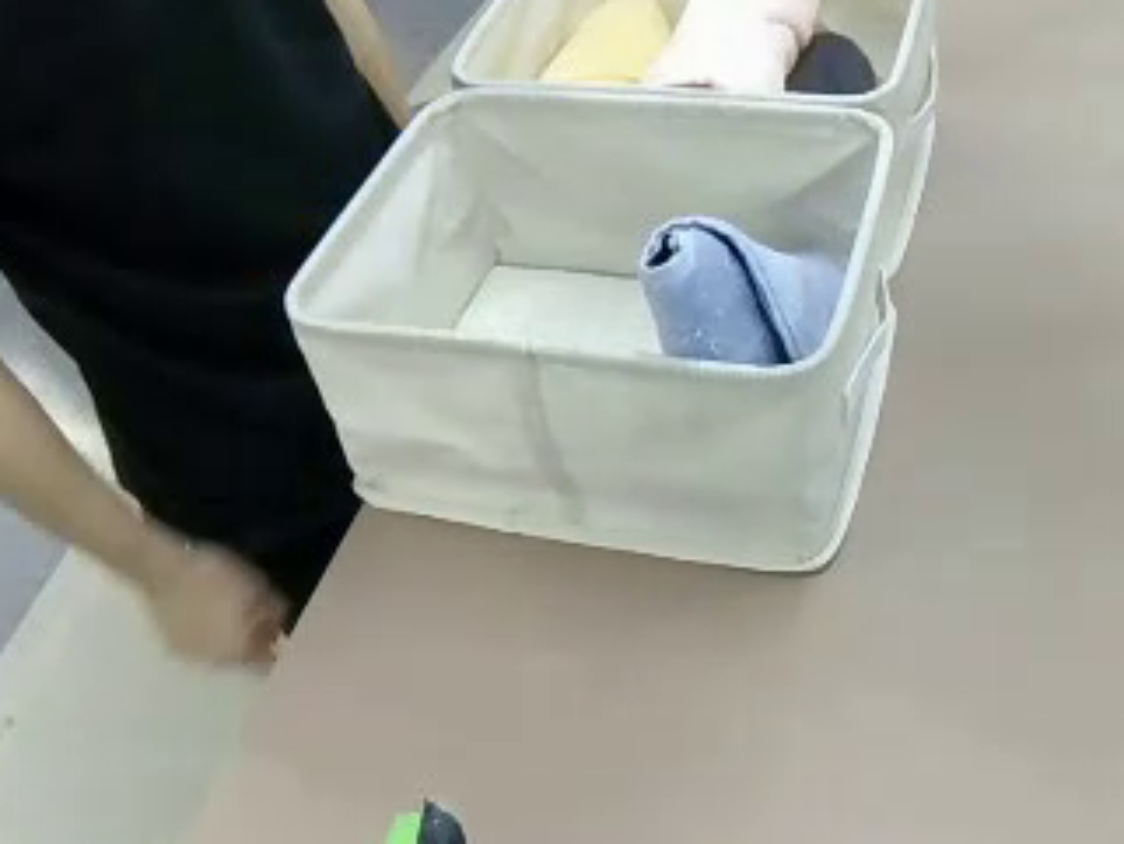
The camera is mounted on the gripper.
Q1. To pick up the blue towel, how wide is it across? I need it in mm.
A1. 58 mm

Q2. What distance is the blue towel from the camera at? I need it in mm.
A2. 560 mm

